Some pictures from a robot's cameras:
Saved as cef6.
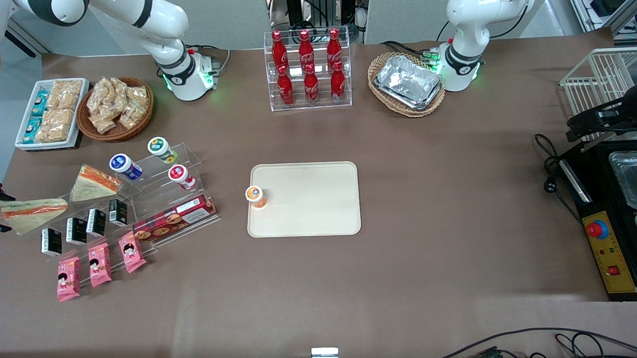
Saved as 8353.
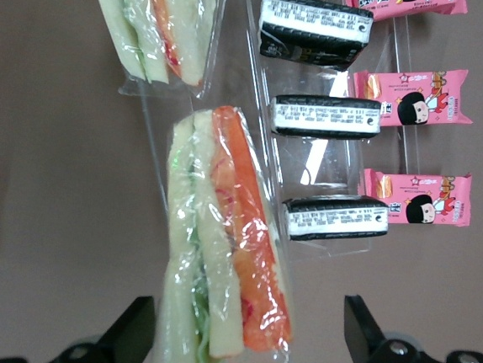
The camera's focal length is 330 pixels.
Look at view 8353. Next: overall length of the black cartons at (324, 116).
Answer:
0.074 metres.
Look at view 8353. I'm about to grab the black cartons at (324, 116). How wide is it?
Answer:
0.028 metres.
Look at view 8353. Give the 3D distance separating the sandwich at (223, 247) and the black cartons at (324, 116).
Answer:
0.119 metres.
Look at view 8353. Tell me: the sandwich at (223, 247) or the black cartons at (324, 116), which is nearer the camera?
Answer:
The sandwich.
